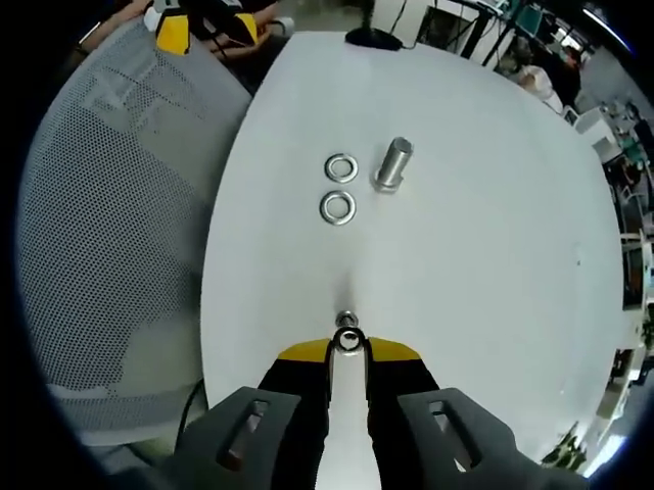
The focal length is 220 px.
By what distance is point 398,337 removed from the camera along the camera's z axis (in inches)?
7.39

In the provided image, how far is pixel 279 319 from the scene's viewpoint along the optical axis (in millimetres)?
190

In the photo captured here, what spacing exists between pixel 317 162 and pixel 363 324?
173mm

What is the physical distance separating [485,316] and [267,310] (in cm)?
23.4

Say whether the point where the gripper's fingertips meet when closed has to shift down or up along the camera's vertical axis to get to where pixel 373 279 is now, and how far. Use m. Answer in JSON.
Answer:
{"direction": "up", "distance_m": 0.022}

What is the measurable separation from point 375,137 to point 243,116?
0.193 m

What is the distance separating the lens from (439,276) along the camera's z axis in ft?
0.659

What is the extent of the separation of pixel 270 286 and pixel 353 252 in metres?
0.085

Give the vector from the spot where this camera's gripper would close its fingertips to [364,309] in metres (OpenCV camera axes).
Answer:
(0.013, 0.006, 0.065)

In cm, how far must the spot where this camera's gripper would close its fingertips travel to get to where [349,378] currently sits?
8.9

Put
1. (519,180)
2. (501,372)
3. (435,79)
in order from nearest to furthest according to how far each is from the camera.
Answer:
(501,372) → (519,180) → (435,79)

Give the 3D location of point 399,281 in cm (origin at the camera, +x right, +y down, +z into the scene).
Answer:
(5.8, 3.6, 19.9)

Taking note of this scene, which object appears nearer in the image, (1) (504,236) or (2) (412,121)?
(1) (504,236)

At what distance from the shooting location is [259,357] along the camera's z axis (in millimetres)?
181

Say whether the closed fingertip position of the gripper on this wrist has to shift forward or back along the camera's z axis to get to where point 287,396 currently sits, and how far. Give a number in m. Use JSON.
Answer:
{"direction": "back", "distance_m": 0.072}

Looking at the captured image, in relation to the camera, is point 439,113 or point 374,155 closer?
point 374,155

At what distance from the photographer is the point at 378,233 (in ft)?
0.684

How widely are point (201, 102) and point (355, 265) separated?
27.3 cm

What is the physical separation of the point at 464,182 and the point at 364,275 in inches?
6.64

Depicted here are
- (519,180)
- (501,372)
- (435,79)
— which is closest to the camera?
(501,372)

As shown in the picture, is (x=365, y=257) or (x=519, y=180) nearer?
(x=365, y=257)

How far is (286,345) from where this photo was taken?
184mm

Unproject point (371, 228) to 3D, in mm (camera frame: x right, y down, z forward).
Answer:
(32, -15, 210)

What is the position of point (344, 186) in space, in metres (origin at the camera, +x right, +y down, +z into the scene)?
(0.007, -0.060, 0.219)

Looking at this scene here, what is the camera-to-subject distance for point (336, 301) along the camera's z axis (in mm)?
194

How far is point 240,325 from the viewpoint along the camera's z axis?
18.7 cm

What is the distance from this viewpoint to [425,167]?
226mm
